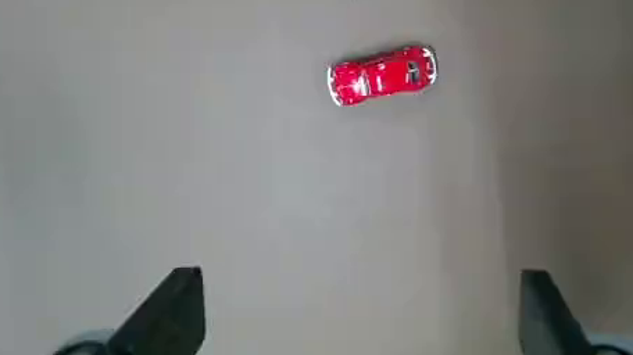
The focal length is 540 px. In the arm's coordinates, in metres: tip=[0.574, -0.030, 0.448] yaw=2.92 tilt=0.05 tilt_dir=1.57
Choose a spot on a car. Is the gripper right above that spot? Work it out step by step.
Car: at (408, 68)
Where the gripper would land: (388, 80)
Error right in the image ≈ 0.022 m
Error up in the image ≈ 0.013 m
Image right, in the arm's axes = (cos(yaw), sin(yaw)) = (cos(2.92), sin(2.92)) = (-0.976, 0.220)
Image up, in the arm's axes = (-sin(yaw), cos(yaw)) = (-0.220, -0.976)
Move = error right · image right + error up · image up = 0.022 · (-0.976, 0.220) + 0.013 · (-0.220, -0.976) = (-0.024, -0.008) m
Goal = tip + move = (0.574, -0.030) + (-0.024, -0.008) = (0.550, -0.038) m
Length of the move = √((-0.024)² + (-0.008)²) = 0.025 m
Lined up (within 0.02 m)? 0.025 ≥ 0.02, so no
